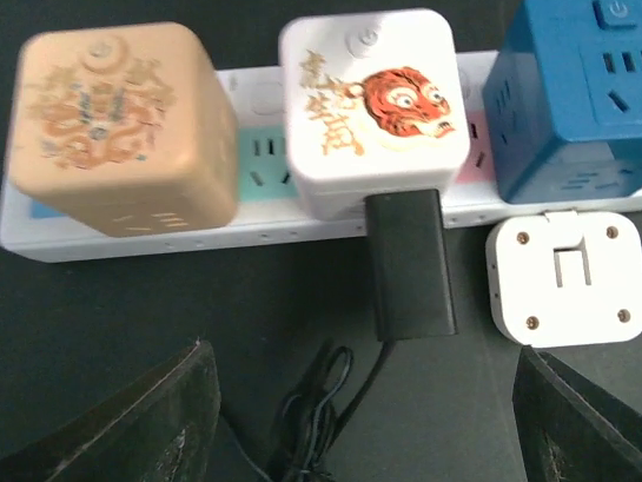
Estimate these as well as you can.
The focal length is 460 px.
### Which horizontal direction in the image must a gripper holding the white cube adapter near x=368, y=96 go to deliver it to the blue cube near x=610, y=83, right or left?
right

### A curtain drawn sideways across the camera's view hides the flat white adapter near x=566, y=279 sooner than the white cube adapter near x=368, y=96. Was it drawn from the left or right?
right

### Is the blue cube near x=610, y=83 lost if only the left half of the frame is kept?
yes

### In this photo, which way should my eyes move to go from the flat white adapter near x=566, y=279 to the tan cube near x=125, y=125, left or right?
left

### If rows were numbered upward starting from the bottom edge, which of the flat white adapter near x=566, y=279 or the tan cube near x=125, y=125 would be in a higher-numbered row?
the tan cube

